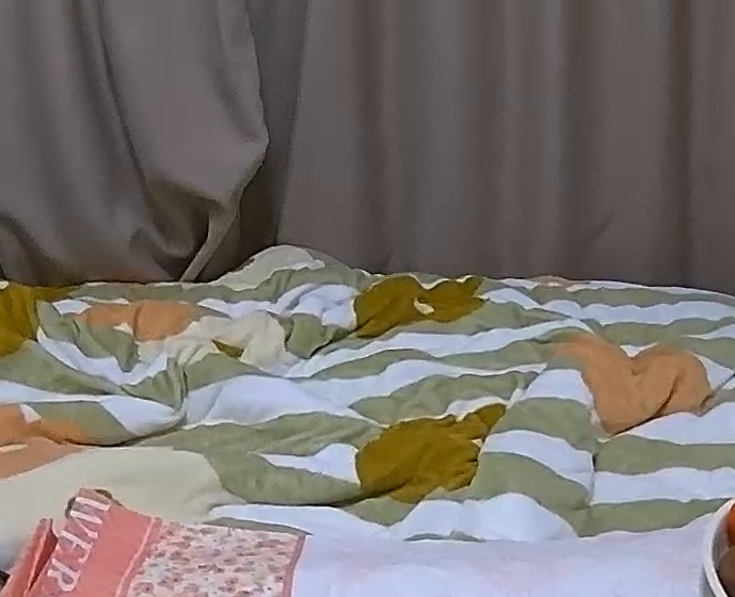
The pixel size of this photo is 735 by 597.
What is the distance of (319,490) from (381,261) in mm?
834

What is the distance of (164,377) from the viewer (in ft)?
3.567

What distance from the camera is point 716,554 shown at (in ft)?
1.472

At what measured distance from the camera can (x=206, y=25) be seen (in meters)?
1.336

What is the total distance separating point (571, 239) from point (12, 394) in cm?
109.2

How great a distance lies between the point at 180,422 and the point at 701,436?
69.1cm

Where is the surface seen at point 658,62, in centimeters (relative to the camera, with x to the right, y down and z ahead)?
(54.0, -48.3, 143.1)

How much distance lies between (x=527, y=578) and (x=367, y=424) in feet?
1.709

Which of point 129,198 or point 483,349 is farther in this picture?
point 129,198

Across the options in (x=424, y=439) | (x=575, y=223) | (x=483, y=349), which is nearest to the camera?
(x=424, y=439)

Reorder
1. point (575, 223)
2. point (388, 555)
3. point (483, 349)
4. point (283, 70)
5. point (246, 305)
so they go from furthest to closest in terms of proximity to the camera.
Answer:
point (575, 223)
point (283, 70)
point (246, 305)
point (483, 349)
point (388, 555)

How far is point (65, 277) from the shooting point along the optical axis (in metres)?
1.502

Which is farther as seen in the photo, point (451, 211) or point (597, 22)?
point (451, 211)

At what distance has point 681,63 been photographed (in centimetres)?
145.3

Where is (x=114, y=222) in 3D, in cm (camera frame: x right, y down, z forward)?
(-47.9, -16.2, 147.6)

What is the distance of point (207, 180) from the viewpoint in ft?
4.628

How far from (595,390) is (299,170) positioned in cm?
76.7

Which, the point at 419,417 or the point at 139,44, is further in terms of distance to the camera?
the point at 139,44

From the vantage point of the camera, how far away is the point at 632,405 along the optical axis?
1014 mm

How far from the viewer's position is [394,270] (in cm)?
165.7

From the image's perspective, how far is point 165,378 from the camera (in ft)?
3.559

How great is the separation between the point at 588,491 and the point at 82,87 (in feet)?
3.696

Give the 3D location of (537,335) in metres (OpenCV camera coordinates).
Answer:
(0.259, 0.053, 1.211)
